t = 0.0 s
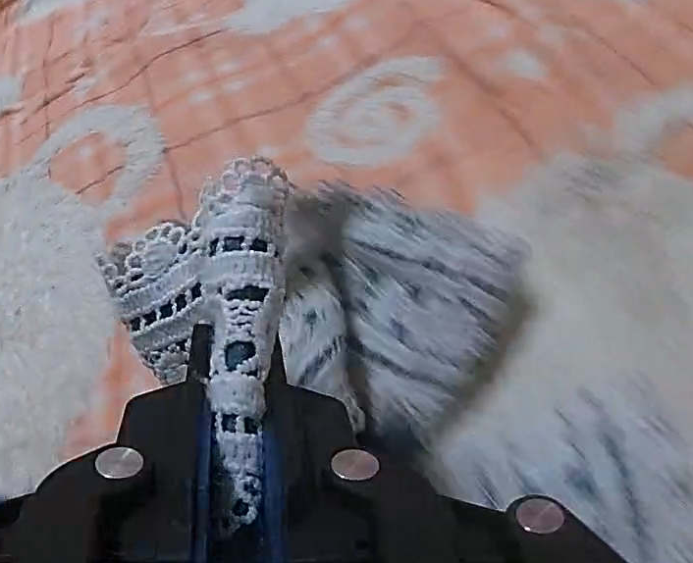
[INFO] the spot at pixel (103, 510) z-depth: 7.1cm.
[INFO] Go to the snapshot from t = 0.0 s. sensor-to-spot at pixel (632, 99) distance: 22.8cm.
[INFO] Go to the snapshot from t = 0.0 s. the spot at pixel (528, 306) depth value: 20.0cm.
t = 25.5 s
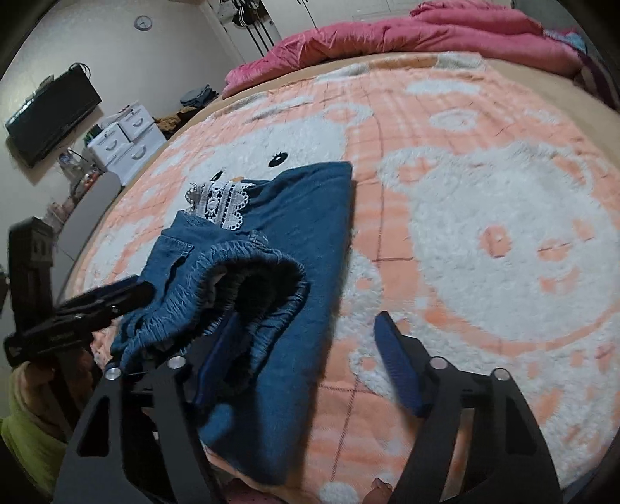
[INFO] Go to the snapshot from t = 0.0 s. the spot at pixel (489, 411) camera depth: 18.6cm.
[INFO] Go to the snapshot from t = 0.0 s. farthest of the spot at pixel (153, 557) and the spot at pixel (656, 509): The spot at pixel (656, 509).
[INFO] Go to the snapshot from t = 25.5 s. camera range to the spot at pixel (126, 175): 118.5cm.
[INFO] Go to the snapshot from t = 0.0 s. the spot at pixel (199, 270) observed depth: 14.9cm.
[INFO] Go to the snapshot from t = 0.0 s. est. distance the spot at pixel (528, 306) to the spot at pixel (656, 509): 8.3cm.
